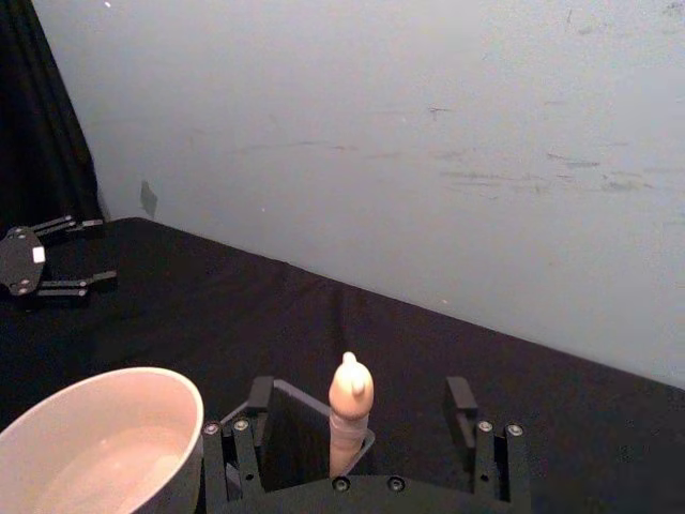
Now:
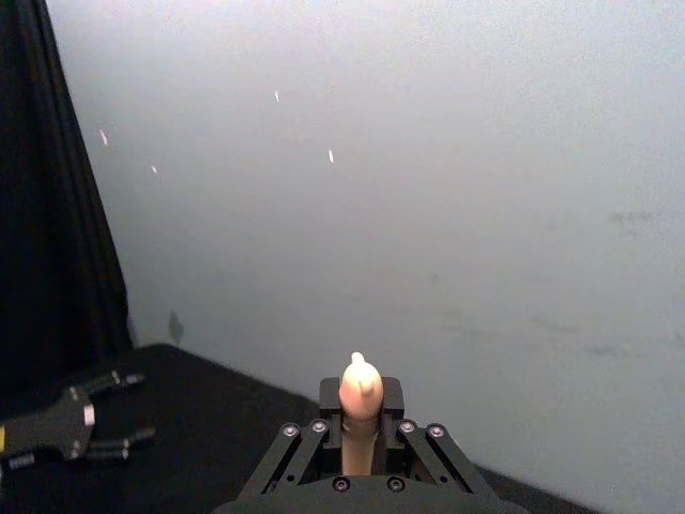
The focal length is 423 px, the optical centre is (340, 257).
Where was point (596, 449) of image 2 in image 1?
[595, 298]
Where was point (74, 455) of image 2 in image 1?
[23, 291]
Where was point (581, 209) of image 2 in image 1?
[632, 0]
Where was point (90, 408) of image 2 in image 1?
[39, 247]
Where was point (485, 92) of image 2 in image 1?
out of view
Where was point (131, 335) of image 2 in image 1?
[101, 207]
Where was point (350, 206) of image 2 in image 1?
[340, 27]
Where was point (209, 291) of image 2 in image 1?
[181, 152]
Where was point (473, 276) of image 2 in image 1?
[482, 107]
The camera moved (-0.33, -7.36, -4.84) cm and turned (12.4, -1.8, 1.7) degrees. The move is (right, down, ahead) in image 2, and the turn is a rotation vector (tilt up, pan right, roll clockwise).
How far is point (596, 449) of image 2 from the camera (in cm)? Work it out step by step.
Match in image 1: (595, 298)
Lens distortion: small
Without the rotation = (595, 298) rotated by (-12.4, 1.8, -1.7) degrees = (628, 387)
Parallax in y = 387 - 449 = -62 px
Pixels from centre = 387 - 257 = 130 px
Depth = (focal length × move down - pixels from centre × move ahead) / parallax = (423 × (-7.36) - 130 × (-4.84)) / (-62) = (-3113.28 - (-629.2)) / (-62) = -2484.08 / (-62) = 40.1 cm
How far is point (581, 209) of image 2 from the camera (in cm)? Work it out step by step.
Match in image 1: (632, 0)
Lens distortion: small
Without the rotation = (632, 0) rotated by (-12.4, 1.8, -1.7) degrees = (615, 101)
Parallax in y = 101 - 209 = -108 px
Pixels from centre = 101 - 257 = -156 px
Depth = (focal length × move down - pixels from centre × move ahead) / parallax = (423 × (-7.36) - (-156) × (-4.84)) / (-108) = (-3113.28 - 755.04) / (-108) = -3868.32 / (-108) = 35.8 cm
